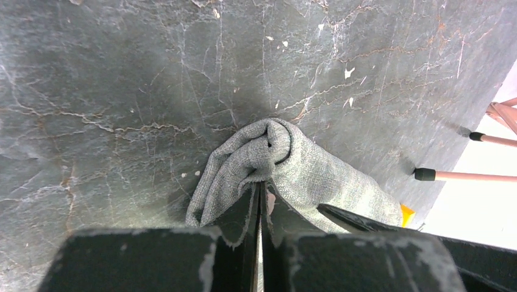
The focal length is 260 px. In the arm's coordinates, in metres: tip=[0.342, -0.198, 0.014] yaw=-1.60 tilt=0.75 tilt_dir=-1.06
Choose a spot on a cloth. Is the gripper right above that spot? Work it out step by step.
Cloth: pixel (268, 152)
Where the gripper would land: (249, 172)
Offset right in the image: about 0.000 m
Offset up in the image: about 0.021 m
Image right, in the arm's axes = (cos(yaw), sin(yaw)) = (cos(-1.60), sin(-1.60)) = (-0.029, -1.000)
Image up, in the arm's axes = (-sin(yaw), cos(yaw)) = (1.000, -0.029)
Move = offset right * image right + offset up * image up = 0.000 * (-0.029, -1.000) + 0.021 * (1.000, -0.029) = (0.021, -0.001) m
New position = tip + move = (0.342, -0.198) + (0.021, -0.001) = (0.363, -0.199) m
Length of the move = sqrt(0.021^2 + (-0.001)^2) = 0.021 m
Lined up (within 0.02 m)? 0.021 >= 0.02, so no
